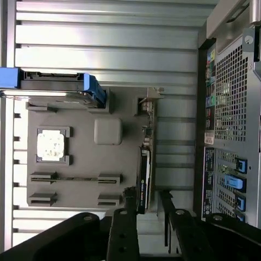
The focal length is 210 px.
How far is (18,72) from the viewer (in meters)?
0.21

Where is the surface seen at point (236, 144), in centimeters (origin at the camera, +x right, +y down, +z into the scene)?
(12.5, 1.7, 24.9)

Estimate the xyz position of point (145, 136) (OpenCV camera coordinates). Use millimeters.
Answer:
(22, 8, 302)

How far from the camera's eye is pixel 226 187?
1.018 ft

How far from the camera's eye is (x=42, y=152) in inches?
13.83

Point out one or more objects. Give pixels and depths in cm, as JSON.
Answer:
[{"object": "thin dark card", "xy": [144, 163], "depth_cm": 29.0}]

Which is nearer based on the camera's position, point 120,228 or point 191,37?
point 120,228

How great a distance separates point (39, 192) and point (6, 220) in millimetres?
82

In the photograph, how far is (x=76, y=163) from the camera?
366 mm

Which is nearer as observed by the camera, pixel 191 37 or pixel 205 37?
pixel 205 37

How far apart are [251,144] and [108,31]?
0.956 feet

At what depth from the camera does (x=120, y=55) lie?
0.37 metres

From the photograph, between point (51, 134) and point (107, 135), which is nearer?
point (107, 135)

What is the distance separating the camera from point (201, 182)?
1.165 ft

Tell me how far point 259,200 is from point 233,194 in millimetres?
85

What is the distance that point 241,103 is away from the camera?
0.24 m

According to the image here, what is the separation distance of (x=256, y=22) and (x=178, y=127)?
0.20 metres

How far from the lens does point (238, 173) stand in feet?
0.79
